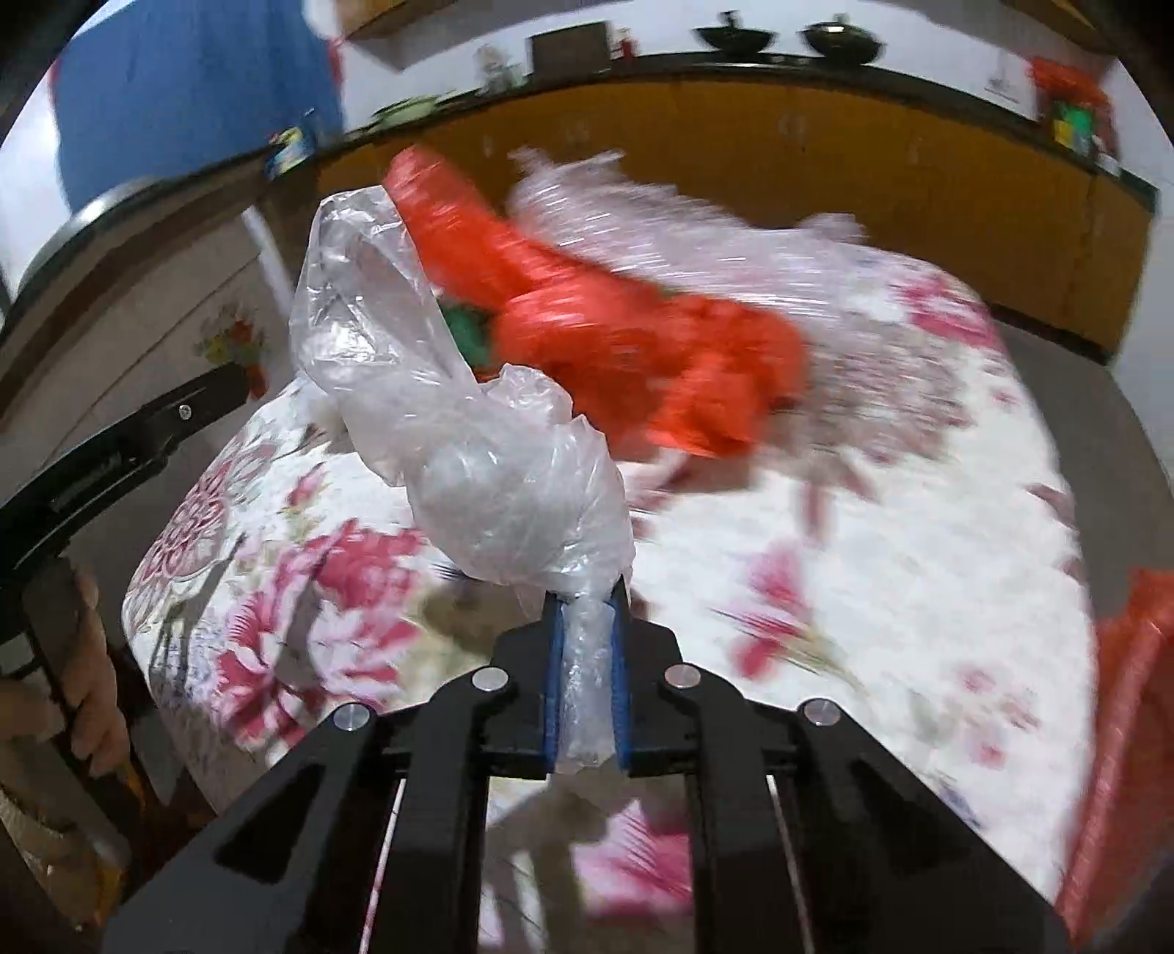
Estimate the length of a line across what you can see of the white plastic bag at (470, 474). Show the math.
Physical span ≈ 4.9 cm
Opposite edges: (413, 512), (570, 410)
Span in pixels = √((570 - 413)² + (512 - 410)²) = 187 px
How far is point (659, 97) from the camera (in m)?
1.103
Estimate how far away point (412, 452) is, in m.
0.101
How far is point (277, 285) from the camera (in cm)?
162.6
